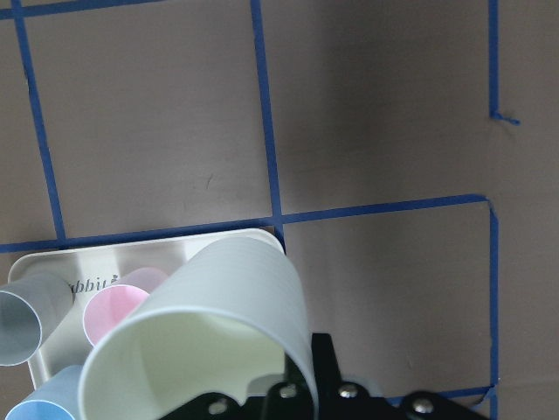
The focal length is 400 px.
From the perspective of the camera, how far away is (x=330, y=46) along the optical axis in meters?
0.413

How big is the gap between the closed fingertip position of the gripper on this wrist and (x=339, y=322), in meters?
0.322

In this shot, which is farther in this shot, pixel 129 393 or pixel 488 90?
pixel 488 90

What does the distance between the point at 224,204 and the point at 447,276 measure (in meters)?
0.265

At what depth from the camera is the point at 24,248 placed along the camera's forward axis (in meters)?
0.446

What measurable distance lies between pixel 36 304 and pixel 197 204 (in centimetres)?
18.1

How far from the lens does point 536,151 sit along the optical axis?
17.19 inches

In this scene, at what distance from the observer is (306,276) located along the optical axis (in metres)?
0.458

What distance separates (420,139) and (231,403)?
0.385 metres

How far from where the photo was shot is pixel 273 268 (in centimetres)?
16.0

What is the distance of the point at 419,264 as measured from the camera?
45.8cm

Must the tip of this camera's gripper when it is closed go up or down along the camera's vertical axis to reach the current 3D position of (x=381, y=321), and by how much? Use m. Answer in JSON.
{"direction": "down", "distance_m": 0.070}

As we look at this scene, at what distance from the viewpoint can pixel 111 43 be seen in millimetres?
408

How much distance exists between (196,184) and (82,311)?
7.71 inches

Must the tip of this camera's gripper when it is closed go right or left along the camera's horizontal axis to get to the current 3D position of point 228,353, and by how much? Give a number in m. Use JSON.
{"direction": "left", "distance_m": 0.037}

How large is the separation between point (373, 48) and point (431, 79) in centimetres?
6.8

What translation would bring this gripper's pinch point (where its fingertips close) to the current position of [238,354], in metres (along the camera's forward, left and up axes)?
(0.025, 0.032, -0.008)

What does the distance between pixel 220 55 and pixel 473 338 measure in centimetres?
42.6

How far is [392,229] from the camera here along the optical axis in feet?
1.476

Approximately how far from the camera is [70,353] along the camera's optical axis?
0.466 metres

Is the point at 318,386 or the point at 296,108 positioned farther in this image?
the point at 296,108

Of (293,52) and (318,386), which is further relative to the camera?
(293,52)

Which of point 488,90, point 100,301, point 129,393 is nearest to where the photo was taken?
point 129,393

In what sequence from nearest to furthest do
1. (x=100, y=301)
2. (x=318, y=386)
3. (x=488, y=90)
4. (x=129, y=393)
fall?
(x=318, y=386) < (x=129, y=393) < (x=100, y=301) < (x=488, y=90)

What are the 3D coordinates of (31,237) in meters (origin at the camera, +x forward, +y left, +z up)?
(0.445, 0.276, -0.028)

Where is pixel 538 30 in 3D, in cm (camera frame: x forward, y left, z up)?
(41.3, -26.3, 18.6)

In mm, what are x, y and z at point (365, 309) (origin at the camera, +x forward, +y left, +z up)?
(467, -97, -112)
